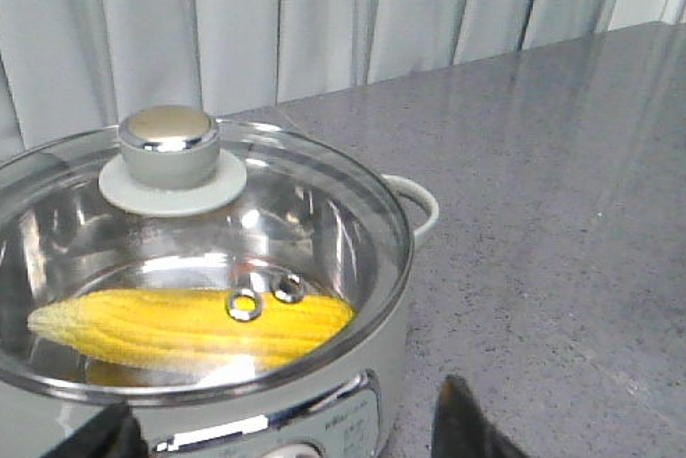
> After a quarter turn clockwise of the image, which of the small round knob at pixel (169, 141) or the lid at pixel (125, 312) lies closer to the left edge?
the lid
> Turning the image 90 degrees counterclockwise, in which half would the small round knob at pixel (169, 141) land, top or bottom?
bottom
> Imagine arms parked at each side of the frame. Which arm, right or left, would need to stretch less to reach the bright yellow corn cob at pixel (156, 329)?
left
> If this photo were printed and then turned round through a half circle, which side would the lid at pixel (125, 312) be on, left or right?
right
